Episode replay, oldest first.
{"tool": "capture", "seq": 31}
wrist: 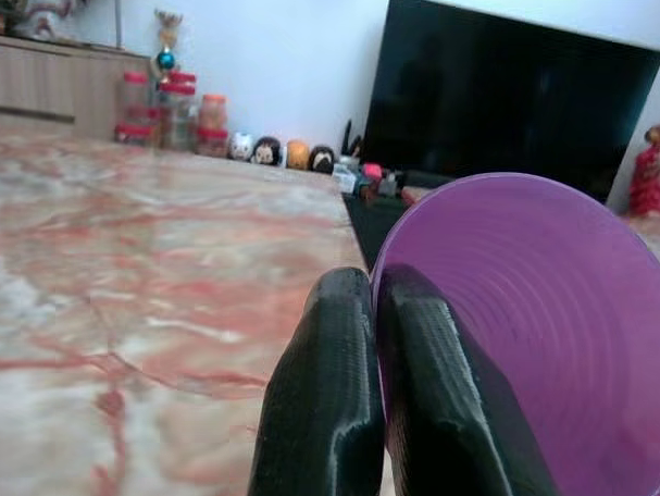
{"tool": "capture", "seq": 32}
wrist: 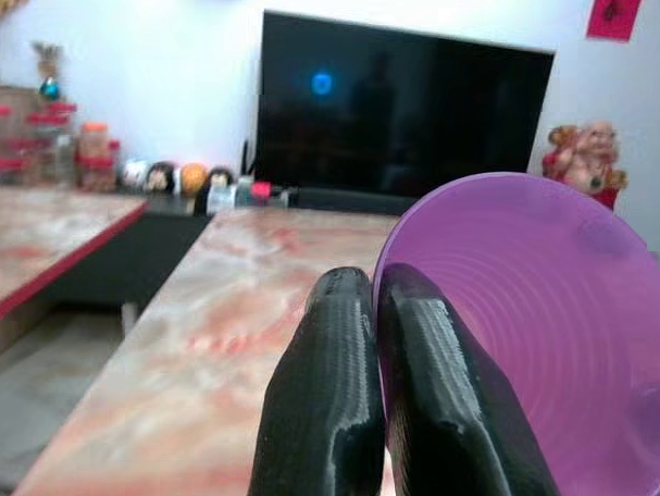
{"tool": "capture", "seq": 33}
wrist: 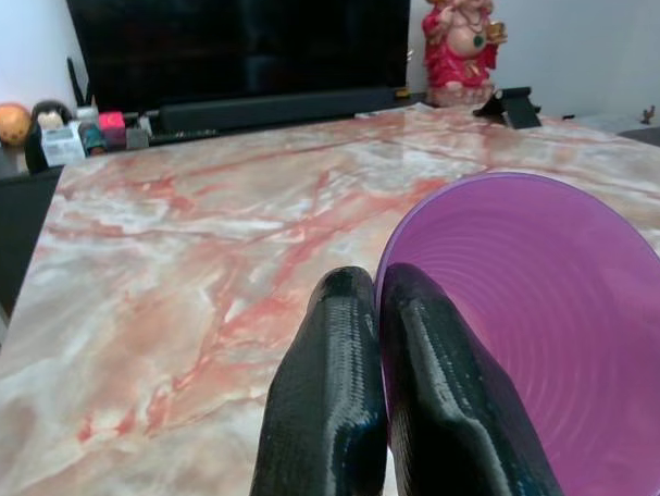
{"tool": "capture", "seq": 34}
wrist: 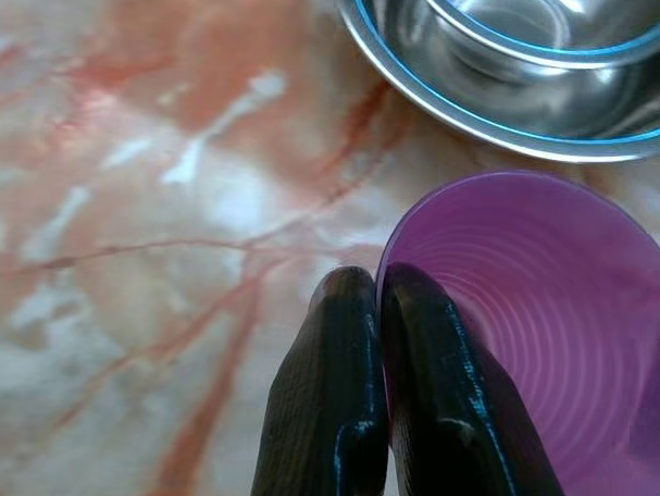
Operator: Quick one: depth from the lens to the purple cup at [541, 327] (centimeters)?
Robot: I'd estimate 13.7 cm.
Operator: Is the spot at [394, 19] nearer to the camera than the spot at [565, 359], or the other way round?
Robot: It looks like the spot at [565, 359] is nearer.
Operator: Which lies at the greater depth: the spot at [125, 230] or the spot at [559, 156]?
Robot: Farther: the spot at [125, 230]
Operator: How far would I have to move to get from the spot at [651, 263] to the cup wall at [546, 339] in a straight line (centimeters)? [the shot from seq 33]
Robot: They're about 3.8 cm apart.
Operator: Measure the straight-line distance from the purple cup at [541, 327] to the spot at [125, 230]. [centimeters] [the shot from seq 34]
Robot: About 16.1 cm, straight-line.
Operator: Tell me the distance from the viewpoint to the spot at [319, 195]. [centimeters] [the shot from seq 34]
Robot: Roughly 18.3 cm from the viewpoint.
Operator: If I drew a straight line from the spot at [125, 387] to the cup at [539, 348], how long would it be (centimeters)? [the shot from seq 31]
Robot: About 23.8 cm apart.
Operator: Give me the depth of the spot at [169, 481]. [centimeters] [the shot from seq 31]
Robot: About 20.9 cm from the camera.
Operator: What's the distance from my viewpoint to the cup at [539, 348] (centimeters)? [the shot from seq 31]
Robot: Estimated at 12.5 cm.
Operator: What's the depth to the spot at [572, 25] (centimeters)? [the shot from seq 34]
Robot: 20.5 cm from the camera.
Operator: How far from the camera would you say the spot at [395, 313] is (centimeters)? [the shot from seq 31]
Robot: 7.4 cm.
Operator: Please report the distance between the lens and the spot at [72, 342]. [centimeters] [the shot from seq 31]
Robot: It's 29.5 cm away.
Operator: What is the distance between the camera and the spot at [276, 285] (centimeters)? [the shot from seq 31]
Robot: 42.7 cm from the camera.
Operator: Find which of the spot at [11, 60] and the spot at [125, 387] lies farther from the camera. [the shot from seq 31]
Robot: The spot at [11, 60] is the farther one.
